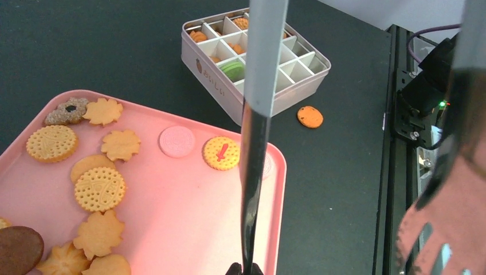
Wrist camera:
Q1. left or right: which way does the orange cookie at column 309, row 116 go to reach the dark brown cookie at column 20, row 240?
(1) left
(2) right
A1. (1)

Q2. Which way, left or right, should the dark brown cookie at column 20, row 240 be dragged across the image to reach the pale pink cookie at column 177, row 138?
(1) left
(2) right
A2. (2)

Q3. Do you think the orange cookie at column 309, row 116 is too wide for the gripper fingers if they open to 2 centimetres?
(1) No
(2) Yes
A3. (2)

Q4. Is the pale pink cookie at column 177, row 138 too wide to be grasped by fingers that can open only to 8 centimetres?
(1) No
(2) Yes
A4. (1)

Q5. The dark brown cookie at column 20, row 240 is staying where it is; to get the pale pink cookie at column 177, row 138 there, must it go farther from the camera or closer to it?
(1) closer
(2) farther
A5. (1)

Q6. In this wrist-camera image, is the dark brown cookie at column 20, row 240 farther from the camera than the orange cookie at column 309, row 116 or closer to it?
(1) closer
(2) farther
A6. (1)

Q7. Horizontally in the photo, is the path from the divided box at column 218, row 48 to the orange cookie at column 309, row 116 to the right or to the left?
(1) left
(2) right
A7. (2)

